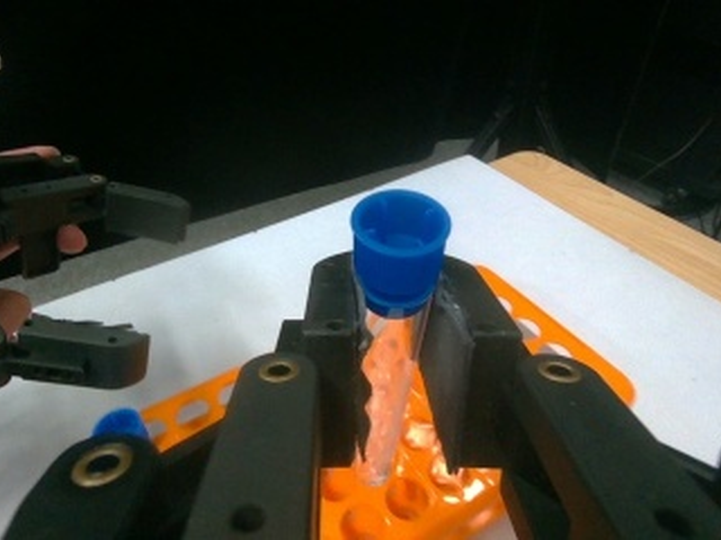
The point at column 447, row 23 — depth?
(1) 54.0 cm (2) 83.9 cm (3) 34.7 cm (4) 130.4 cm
4
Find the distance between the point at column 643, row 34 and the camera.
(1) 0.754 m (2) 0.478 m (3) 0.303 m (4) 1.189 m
4
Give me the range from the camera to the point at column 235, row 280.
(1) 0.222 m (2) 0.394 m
2
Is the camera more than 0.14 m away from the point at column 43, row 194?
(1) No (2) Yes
2
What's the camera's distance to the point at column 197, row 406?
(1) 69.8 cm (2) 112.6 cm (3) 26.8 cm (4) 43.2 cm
3
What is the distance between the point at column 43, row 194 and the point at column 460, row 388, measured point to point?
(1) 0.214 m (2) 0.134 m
1
